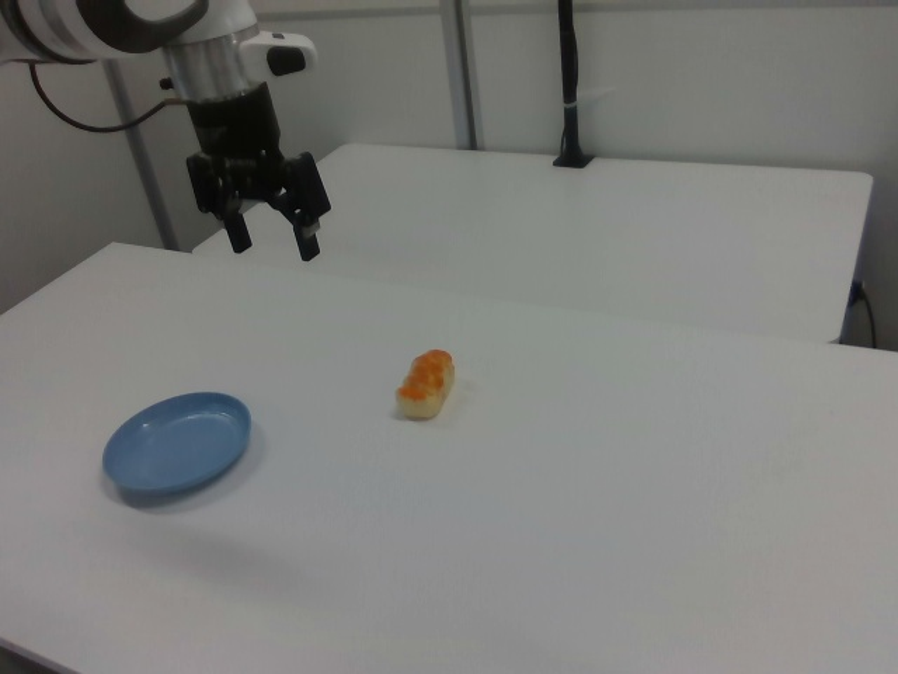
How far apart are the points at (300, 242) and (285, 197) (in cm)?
4.5
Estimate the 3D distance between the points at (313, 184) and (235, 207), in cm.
11.9
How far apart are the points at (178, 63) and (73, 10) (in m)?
0.114
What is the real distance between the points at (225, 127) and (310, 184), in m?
0.090
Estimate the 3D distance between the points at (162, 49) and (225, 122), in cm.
7.9
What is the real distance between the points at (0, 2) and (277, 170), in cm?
25.1
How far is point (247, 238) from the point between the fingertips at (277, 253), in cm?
4.5
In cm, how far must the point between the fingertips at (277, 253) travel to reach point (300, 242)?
5.3
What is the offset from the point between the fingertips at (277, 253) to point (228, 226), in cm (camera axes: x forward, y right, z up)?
0.0, -5.0, 2.7
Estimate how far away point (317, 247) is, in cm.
82.9
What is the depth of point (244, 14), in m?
0.732
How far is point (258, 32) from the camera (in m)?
0.757
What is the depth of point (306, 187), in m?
0.782
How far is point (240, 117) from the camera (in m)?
0.757
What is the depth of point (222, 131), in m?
0.760
